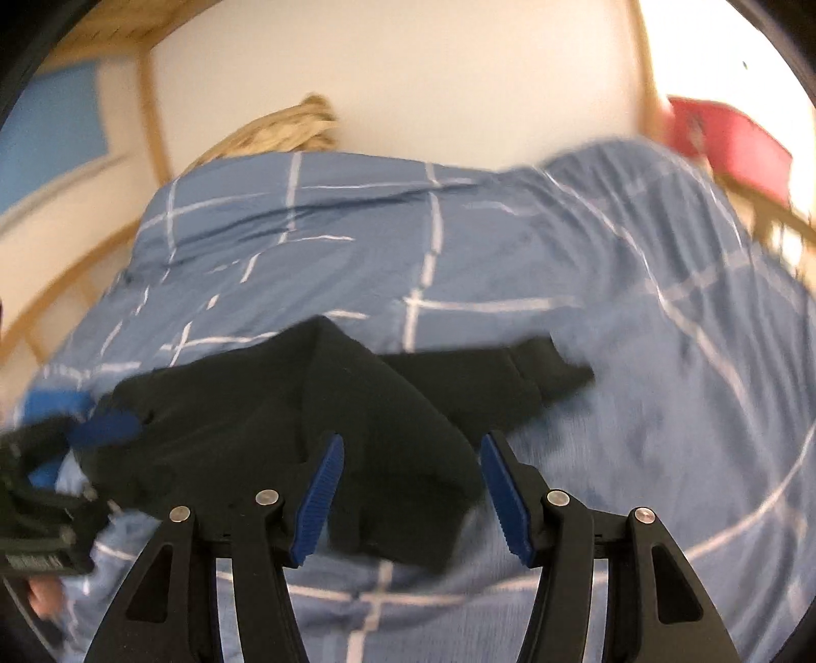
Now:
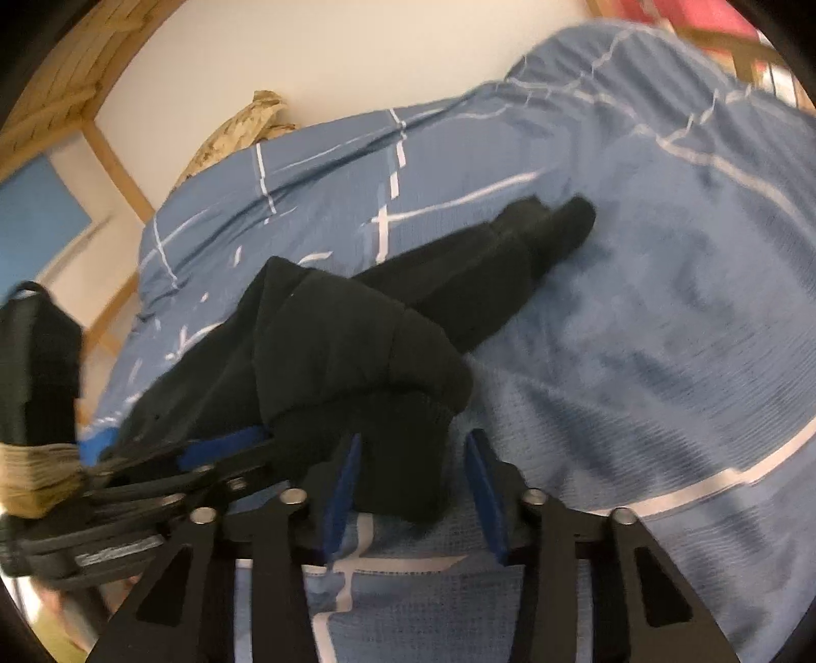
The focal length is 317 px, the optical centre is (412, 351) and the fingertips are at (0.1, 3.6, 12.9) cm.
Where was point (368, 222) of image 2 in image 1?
[401, 300]
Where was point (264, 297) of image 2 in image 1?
[316, 359]
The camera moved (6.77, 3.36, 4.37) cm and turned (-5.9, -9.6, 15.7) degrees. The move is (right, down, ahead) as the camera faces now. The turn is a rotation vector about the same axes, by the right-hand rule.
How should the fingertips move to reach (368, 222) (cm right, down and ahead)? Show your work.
In image 1: (401, 300)
Lens distortion: small
With the camera's turn undone = (401, 300) rotated by (5.9, 9.6, -15.7) degrees = (436, 264)
Disparity in x = 436 − 368 = 68 px
Pixels from centre = 436 − 412 = 24 px
Depth = (focal length × move right − pixels from centre × move ahead) / disparity = (317 × 6.77 − 24 × 4.37) / 68 = (2146.09 − 104.88) / 68 = 2041.21 / 68 = 30.0 cm
Right of the camera ≈ -4.4 cm
Down from the camera ≈ -13.1 cm
From the fingertips = (right, down, depth) − fingertips = (-4.4, -13.1, 30.0) − (0.1, 3.6, 12.9) = (-4.5, -16.7, 17.1) cm
Between the fingers? no
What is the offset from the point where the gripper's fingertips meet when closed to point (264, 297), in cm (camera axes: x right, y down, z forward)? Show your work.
In image 1: (316, 359)
Lens distortion: too large to triangulate
Estimated depth ≈ 19.0 cm
Right of the camera ≈ -9.7 cm
Down from the camera ≈ -3.6 cm
From the fingertips = (right, down, depth) − fingertips = (-9.7, -3.6, 19.0) − (0.1, 3.6, 12.9) = (-9.8, -7.2, 6.1) cm
Between the fingers? no
